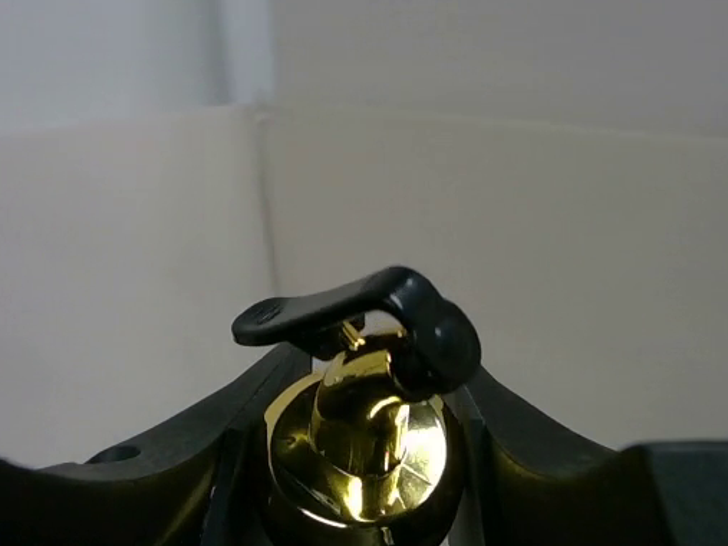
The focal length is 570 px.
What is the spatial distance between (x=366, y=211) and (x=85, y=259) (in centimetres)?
35.3

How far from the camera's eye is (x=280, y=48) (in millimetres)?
747

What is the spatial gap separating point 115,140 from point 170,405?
381 millimetres

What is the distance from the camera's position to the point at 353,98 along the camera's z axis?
683mm

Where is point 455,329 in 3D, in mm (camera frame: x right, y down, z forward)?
(13, 8, 78)

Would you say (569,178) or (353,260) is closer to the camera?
(569,178)

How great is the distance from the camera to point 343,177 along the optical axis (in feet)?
2.369

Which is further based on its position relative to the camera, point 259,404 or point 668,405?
point 668,405

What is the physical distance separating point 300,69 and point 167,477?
0.731 meters

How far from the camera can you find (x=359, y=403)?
0.088 metres

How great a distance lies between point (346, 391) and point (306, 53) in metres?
0.699

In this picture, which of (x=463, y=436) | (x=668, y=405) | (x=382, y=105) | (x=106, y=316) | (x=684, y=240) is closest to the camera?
(x=463, y=436)

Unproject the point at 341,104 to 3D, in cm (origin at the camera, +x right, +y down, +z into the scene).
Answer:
(-2.8, -20.8, 70.1)

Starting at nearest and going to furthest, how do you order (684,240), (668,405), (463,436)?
(463,436) < (684,240) < (668,405)

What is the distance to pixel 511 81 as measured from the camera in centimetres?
53.6

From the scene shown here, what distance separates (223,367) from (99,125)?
391mm

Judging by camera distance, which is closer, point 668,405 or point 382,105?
point 668,405

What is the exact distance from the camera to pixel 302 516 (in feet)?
0.276

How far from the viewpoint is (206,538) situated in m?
0.070

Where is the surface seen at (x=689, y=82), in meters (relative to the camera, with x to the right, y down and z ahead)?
(0.255, -0.149, 0.428)

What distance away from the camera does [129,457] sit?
7.4 cm

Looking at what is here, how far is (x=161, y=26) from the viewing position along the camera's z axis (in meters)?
0.708

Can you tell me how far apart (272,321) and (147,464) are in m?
0.033
